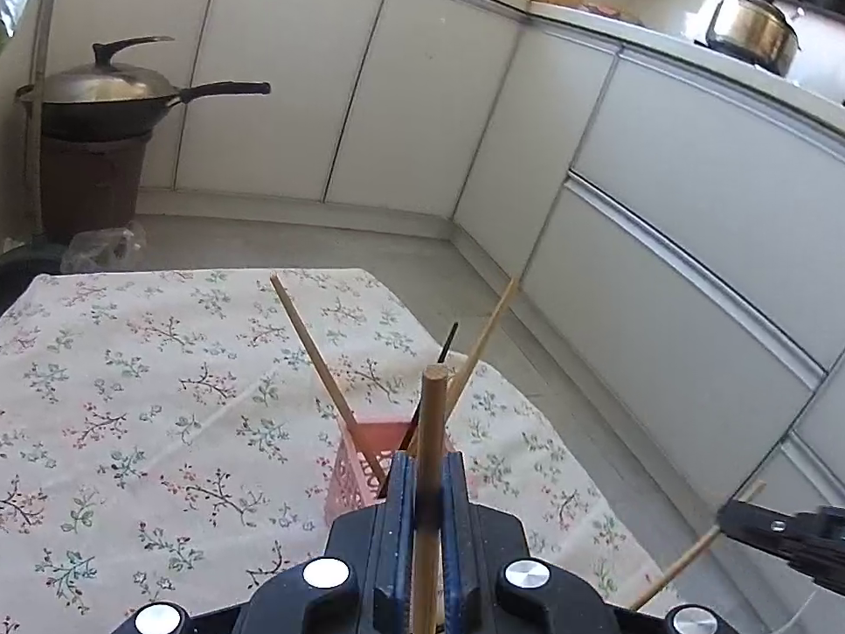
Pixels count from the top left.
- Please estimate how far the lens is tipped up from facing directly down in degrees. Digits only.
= 60
